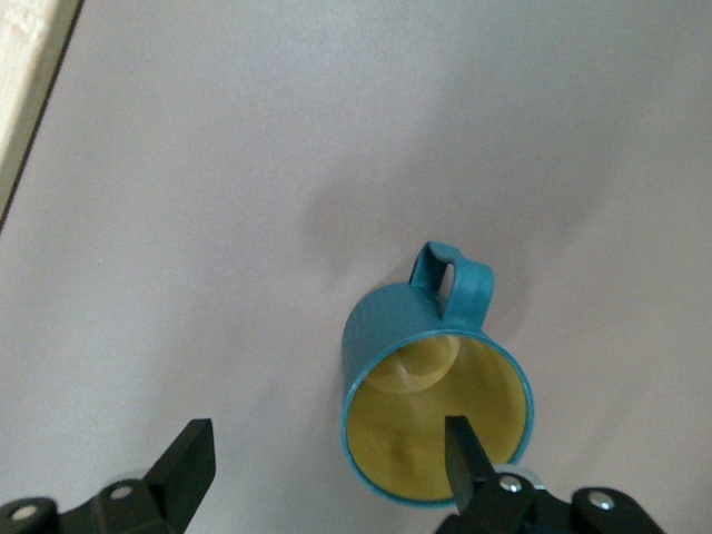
(1) Can you tell how far pixel (424, 486) is from the camera (centimeters)? Round it. Don't use digits.
Solution: eighteen centimetres
(2) Can you tell how far pixel (665, 375) is from the camera (centimeters)? Round it. Don't use digits.
Solution: twenty-eight centimetres
(3) Can you tell how far pixel (47, 220) is from the camera (centimeters)? Round it. Don't use digits.
Solution: twenty-four centimetres
(4) Can you tell how far pixel (100, 179) is from the camera (centimeters)? Round it. Don't use digits.
Solution: twenty-four centimetres
(5) Can you tell how far pixel (145, 416) is from the camera (centimeters)? Round it. Don't use digits.
Solution: twenty-seven centimetres
(6) Can you tell how far pixel (674, 393) is from the camera (centimeters)? Round it. Don't use digits.
Solution: twenty-eight centimetres
(7) What depth does the camera see pixel (264, 125) at (centimeters)? Round it. Don't use digits.
Solution: twenty-four centimetres
